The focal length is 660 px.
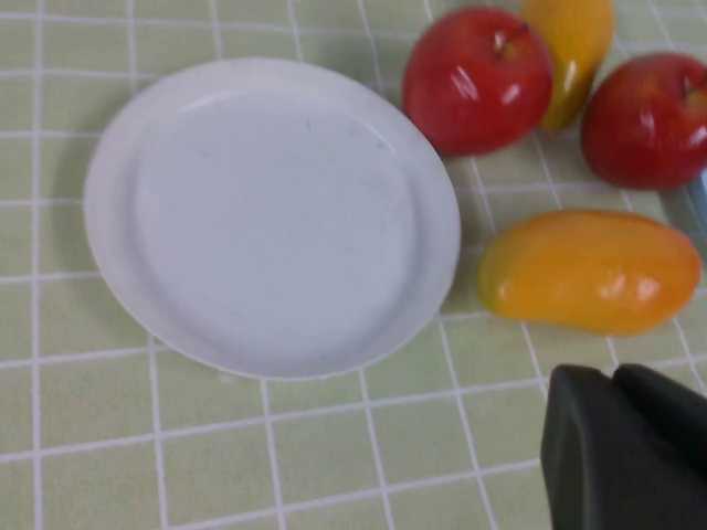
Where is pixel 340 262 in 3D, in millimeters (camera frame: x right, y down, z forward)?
(-4, -6, 343)

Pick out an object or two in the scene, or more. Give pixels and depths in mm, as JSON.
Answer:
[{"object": "white plate", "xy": [271, 215], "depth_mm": 345}]

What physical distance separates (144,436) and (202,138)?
0.156 metres

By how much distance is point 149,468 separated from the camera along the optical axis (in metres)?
0.283

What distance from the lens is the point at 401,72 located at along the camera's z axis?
41.5cm

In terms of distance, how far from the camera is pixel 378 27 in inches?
16.84

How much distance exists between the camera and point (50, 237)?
31.5 cm

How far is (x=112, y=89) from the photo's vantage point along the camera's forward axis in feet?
1.177

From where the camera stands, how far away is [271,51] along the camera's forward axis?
398 mm

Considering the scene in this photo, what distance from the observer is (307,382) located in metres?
0.314

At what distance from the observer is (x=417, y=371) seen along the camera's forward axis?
0.330m

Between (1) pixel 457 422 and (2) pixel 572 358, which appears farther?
(2) pixel 572 358

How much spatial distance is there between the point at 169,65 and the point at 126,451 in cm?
21.2

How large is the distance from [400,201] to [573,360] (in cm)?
12.5

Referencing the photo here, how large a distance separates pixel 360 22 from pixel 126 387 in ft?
0.883

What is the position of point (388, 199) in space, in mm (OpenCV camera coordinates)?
(21, -41, 365)

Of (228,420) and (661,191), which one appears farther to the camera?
(661,191)
